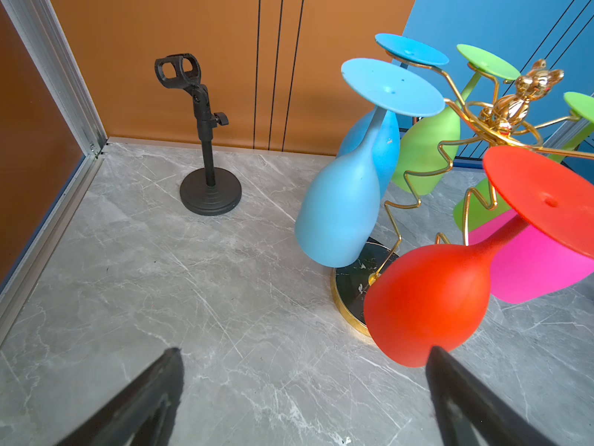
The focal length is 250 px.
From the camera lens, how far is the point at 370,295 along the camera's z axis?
23.3 cm

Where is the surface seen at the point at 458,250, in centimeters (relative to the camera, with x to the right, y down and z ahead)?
(11.5, 1.8, 17.3)

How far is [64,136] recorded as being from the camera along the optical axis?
0.49m

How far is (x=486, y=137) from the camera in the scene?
0.20 meters

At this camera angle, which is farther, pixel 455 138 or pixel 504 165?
pixel 455 138

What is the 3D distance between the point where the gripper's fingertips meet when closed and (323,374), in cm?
28.2

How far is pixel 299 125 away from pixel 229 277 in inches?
14.89

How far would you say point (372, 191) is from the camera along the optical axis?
0.731 feet

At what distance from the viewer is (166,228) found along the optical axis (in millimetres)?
431

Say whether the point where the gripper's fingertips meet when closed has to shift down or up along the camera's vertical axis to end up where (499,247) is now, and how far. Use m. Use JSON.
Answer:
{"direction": "up", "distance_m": 0.034}

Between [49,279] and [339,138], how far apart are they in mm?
594

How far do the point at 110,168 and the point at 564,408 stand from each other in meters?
0.84

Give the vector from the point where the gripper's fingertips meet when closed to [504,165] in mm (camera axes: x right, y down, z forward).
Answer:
(108, -78, 33)

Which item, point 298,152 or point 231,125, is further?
point 298,152

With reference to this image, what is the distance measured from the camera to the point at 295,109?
0.57m

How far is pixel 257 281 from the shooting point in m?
0.40

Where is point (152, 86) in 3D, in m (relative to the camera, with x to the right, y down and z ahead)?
(-0.287, -0.255, 0.507)

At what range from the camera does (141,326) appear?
33.9cm

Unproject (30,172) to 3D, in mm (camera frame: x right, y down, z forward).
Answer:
(-424, -76, 417)

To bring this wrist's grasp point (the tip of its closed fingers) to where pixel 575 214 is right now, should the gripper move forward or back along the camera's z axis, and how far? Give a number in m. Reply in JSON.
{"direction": "forward", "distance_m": 0.017}

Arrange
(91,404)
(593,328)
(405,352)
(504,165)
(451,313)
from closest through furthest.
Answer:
(504,165), (451,313), (405,352), (91,404), (593,328)

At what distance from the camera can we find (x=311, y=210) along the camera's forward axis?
245 mm

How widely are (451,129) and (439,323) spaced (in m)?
0.25

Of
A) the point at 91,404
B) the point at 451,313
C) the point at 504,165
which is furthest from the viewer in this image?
the point at 91,404

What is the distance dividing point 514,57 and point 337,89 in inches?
15.89

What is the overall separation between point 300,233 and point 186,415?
0.23 m

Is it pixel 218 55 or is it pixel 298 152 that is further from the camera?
pixel 298 152
